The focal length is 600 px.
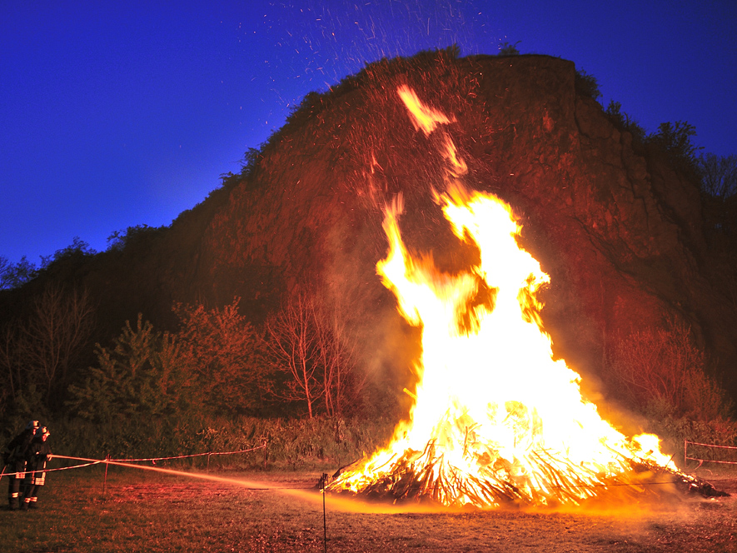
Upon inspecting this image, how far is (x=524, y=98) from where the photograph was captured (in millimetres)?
30213

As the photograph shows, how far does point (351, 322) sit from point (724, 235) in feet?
69.6

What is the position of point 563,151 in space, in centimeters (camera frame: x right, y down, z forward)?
(966, -622, 2979)

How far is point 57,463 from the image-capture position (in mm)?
16252

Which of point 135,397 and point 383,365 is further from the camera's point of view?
point 383,365

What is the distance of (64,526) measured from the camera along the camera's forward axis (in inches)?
352

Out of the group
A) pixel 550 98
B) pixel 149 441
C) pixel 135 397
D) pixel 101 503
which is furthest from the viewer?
pixel 550 98

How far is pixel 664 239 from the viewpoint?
2935 centimetres

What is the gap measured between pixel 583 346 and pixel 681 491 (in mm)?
17530

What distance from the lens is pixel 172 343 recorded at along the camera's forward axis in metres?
22.7

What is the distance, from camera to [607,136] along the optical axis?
30330mm

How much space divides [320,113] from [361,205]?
6.51m

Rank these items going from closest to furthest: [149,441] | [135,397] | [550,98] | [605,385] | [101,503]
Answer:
[101,503] < [149,441] < [135,397] < [605,385] < [550,98]

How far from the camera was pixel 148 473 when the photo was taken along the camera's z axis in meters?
15.5

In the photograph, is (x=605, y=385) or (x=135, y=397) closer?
(x=135, y=397)

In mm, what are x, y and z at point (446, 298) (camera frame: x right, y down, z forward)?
(1687, 475, 12938)

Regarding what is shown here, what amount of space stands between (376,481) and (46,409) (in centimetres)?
1637

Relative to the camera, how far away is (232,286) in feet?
110

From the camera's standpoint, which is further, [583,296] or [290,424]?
[583,296]

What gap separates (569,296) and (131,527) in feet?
78.9

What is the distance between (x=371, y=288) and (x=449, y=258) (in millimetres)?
4316

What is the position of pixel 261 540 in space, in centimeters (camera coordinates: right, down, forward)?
(-146, 358, 813)

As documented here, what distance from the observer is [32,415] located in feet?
69.9
